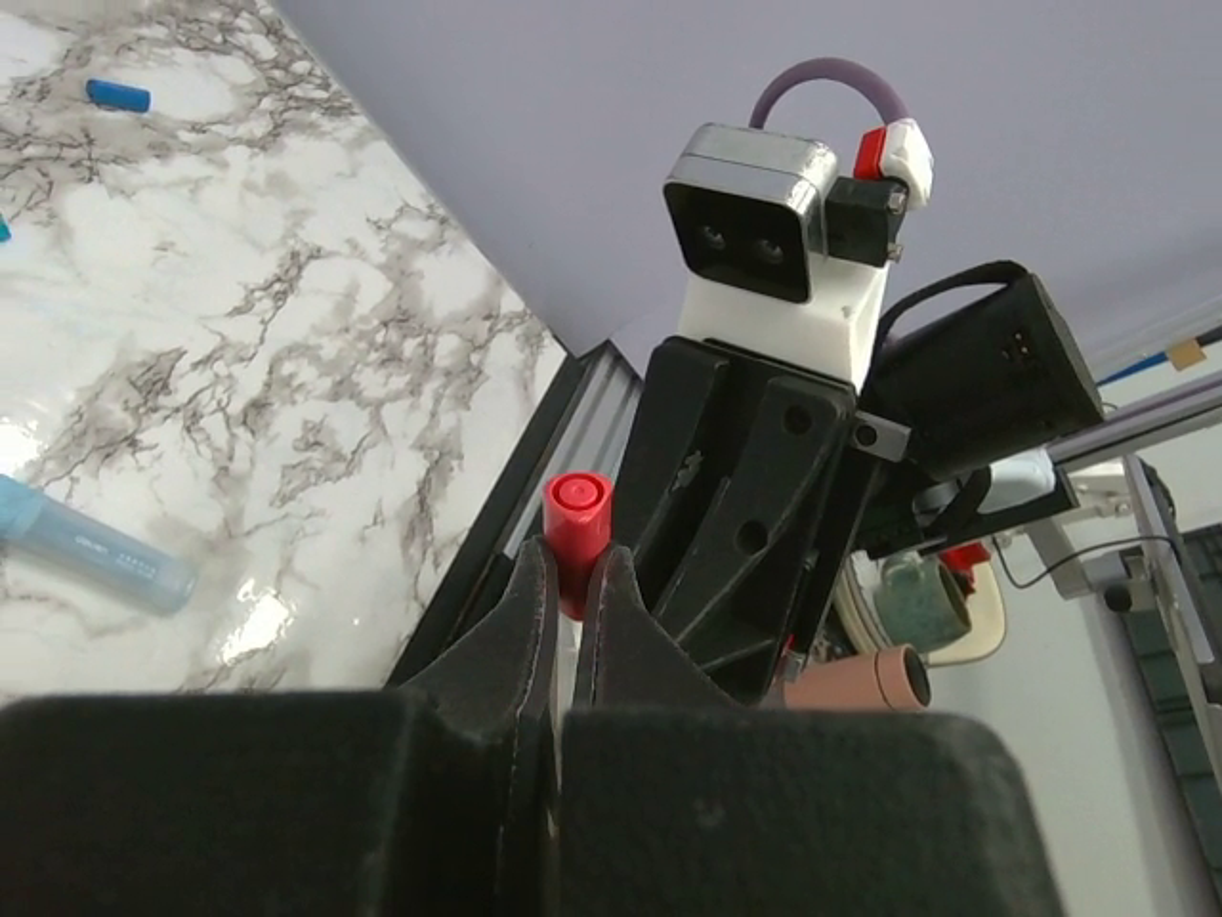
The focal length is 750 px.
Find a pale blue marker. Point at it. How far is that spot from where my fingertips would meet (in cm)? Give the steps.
Where the fingertips would meet: at (584, 562), depth ≈ 14.9 cm
Pale blue marker: at (41, 526), depth ≈ 32.0 cm
Forward = object depth − fingertip depth = 32.0 − 14.9 = 17.1 cm
Right of the fingertips ≈ -24.3 cm
Down from the fingertips ≈ 0.7 cm
Total distance = √(forward² + right² + down²) = √(17.1² + (-24.3)² + 0.7²) = 29.7 cm
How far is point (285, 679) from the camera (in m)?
0.394
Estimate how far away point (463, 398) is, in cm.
58.2
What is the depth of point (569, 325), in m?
0.766
